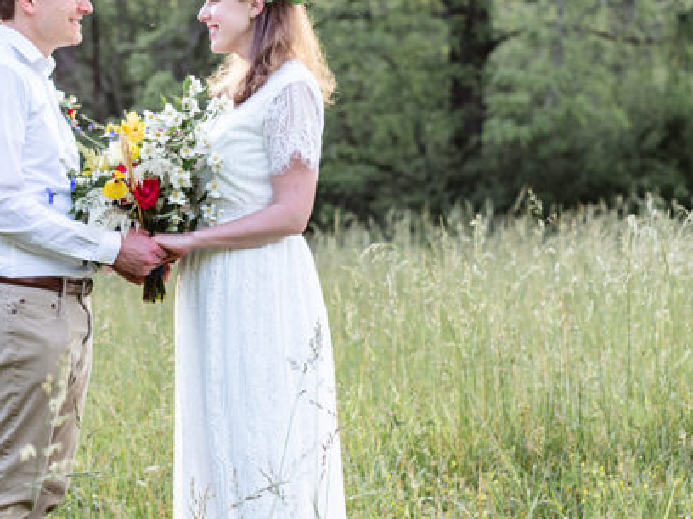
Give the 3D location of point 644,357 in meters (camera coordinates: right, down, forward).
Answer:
(1.20, 0.39, 5.26)

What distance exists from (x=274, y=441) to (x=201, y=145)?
92 centimetres

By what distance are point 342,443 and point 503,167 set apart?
11.6m

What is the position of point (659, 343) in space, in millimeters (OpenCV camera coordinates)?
(1265, 334, 5265)

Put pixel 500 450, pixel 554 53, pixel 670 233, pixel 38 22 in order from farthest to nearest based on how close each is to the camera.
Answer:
pixel 554 53, pixel 670 233, pixel 500 450, pixel 38 22

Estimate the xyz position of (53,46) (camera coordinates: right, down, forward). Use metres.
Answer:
(-0.93, -0.67, 3.81)

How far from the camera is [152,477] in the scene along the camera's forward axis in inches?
184

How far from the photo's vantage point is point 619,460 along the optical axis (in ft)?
15.7

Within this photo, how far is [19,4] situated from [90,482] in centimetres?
192

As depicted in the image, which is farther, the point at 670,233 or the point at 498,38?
the point at 498,38

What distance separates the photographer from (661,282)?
5.73 m

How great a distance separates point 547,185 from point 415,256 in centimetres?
904

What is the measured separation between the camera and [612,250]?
6.47 m

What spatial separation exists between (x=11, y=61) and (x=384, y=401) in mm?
2397

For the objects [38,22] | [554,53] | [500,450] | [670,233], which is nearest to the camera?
[38,22]

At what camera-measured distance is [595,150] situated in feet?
52.1

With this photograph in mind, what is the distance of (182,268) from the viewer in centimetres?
390

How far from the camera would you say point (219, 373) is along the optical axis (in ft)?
12.4

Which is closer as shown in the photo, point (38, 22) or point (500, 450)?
point (38, 22)

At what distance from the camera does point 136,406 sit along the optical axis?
529cm

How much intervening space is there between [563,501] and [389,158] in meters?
12.3

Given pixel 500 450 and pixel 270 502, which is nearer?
pixel 270 502

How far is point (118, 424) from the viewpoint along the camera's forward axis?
5091mm
